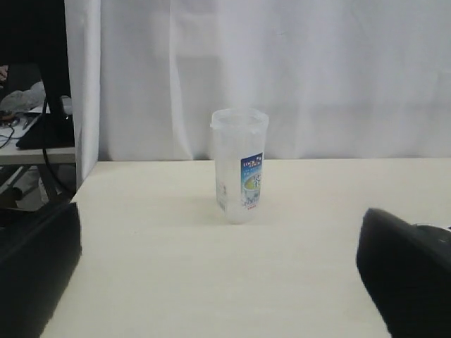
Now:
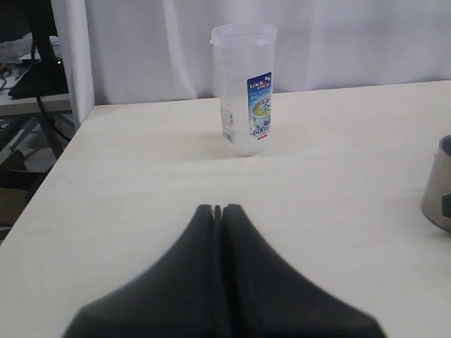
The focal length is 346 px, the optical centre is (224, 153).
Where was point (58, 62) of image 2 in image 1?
[66, 118]
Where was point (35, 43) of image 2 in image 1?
[47, 100]
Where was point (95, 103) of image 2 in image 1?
[98, 159]
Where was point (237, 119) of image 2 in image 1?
[230, 191]
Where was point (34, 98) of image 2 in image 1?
[41, 150]
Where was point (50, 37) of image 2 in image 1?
[62, 97]
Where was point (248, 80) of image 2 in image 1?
[242, 160]
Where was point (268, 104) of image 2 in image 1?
[259, 179]
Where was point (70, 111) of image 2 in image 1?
[73, 164]
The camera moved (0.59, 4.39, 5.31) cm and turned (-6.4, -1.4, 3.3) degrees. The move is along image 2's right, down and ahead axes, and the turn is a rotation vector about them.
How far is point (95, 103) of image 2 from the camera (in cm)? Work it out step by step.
In image 1: (98, 159)
Lens distortion: small
Corrected for the turn = (98, 159) rotated by (6.4, 1.4, -3.3) degrees = (107, 127)
Parallax in y = 127 − 103 = 24 px
Pixels from centre = 127 − 153 = -26 px
Depth = (focal length × move down − pixels from centre × move ahead) ÷ parallax = (346 × 4.39 − (-26) × 5.31) ÷ 24 = (1518.94 − (-138.06)) ÷ 24 = 1657 ÷ 24 = 69.0 cm
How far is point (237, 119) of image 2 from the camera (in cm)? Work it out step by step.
In image 1: (230, 191)
Lens distortion: small
Corrected for the turn = (230, 191) rotated by (6.4, 1.4, -3.3) degrees = (239, 152)
Parallax in y = 152 − 119 = 33 px
Pixels from centre = 152 − 153 = -1 px
Depth = (focal length × move down − pixels from centre × move ahead) ÷ parallax = (346 × 4.39 − (-1) × 5.31) ÷ 33 = (1518.94 − (-5.31)) ÷ 33 = 1524.25 ÷ 33 = 46.2 cm
